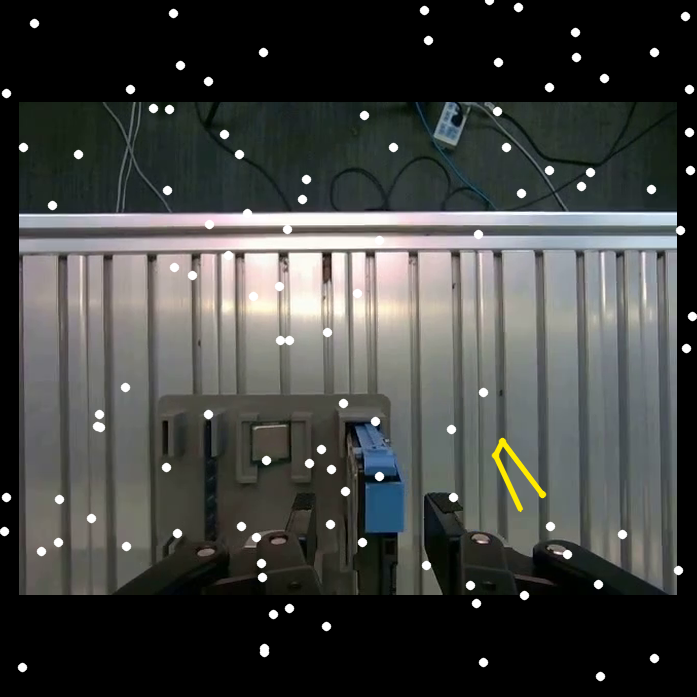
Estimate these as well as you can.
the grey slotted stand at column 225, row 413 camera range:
360 millimetres
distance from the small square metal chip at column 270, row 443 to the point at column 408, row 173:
1105 millimetres
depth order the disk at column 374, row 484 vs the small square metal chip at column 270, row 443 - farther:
the small square metal chip
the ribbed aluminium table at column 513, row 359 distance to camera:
381 millimetres
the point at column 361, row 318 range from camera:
376 millimetres
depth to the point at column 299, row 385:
373 millimetres
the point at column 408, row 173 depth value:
1231 millimetres
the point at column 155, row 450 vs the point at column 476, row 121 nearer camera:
the point at column 155, row 450
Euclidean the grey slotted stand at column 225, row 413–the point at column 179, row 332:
86 millimetres
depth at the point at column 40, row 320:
366 millimetres
